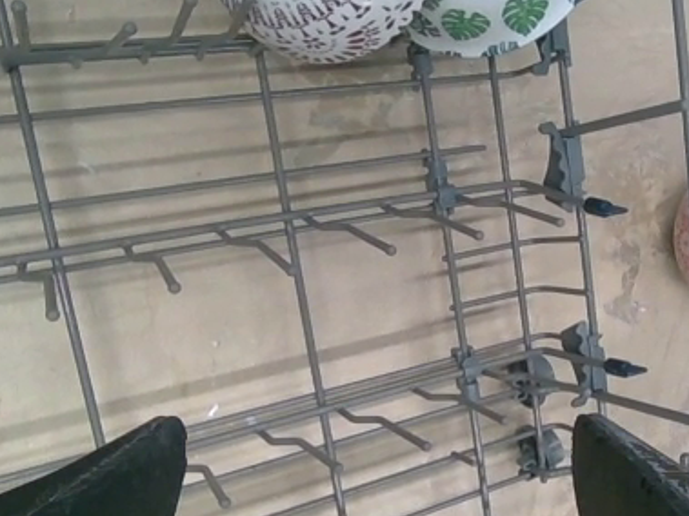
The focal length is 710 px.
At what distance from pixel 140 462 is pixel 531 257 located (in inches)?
14.60

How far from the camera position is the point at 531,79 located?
0.458 metres

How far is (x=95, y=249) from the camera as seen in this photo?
342mm

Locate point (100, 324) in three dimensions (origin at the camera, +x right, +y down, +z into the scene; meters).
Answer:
(-0.122, 0.034, 0.370)

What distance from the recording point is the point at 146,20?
14.93 inches

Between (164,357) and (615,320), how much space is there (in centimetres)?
30.3

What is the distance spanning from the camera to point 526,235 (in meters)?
0.457

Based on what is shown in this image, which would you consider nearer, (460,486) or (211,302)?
(211,302)

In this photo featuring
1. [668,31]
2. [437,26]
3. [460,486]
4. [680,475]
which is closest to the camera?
[680,475]

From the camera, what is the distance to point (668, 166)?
498mm

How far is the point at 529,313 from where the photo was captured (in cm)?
45.9

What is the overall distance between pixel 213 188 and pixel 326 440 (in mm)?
150

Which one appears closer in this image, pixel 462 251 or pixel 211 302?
pixel 211 302

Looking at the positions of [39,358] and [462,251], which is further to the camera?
[462,251]

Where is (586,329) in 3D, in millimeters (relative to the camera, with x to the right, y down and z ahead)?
(135, 40, 382)

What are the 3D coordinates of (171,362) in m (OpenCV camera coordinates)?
(-0.090, 0.056, 0.381)

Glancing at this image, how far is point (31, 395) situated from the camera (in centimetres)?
35.8

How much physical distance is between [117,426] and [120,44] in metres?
0.189

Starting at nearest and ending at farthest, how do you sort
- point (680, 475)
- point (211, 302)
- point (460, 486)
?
point (680, 475)
point (211, 302)
point (460, 486)

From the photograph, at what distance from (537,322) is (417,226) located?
108 millimetres

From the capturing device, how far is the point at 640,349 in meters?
0.490

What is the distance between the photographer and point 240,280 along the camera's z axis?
0.393m

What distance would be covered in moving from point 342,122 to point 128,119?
11.5 cm
